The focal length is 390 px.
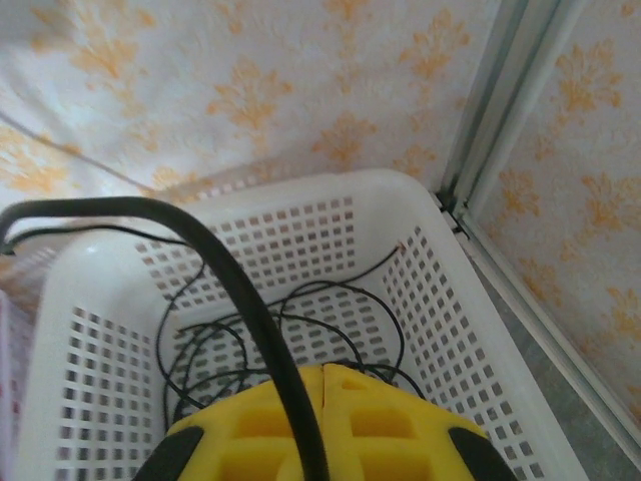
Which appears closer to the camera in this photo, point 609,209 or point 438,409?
point 438,409

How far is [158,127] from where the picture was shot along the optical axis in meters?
0.250

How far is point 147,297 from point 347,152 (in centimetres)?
20.2

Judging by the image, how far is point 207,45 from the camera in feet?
0.732

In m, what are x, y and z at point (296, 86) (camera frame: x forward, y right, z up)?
(0.268, -0.019, 0.103)

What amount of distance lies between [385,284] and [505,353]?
12.9 centimetres

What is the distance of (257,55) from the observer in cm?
23.9

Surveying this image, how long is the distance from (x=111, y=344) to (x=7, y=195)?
0.377 feet

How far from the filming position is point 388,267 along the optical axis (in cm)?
32.7

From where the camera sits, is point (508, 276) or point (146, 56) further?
point (508, 276)

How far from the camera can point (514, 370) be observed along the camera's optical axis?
8.41 inches

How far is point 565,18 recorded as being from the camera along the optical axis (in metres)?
0.265

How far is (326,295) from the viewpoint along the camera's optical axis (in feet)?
1.130

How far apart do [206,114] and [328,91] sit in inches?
3.45

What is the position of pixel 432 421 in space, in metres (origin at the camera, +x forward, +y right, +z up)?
(0.065, 0.018, -0.031)

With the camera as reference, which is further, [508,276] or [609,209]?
[508,276]

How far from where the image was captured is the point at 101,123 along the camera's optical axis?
233mm

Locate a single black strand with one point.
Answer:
(242, 291)
